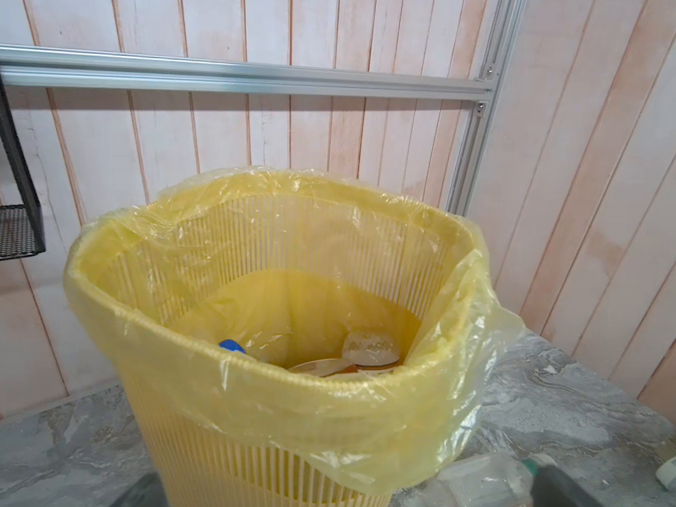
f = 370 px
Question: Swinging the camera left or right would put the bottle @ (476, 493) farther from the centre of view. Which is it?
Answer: Left

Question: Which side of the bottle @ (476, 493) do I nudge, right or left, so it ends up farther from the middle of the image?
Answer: Left

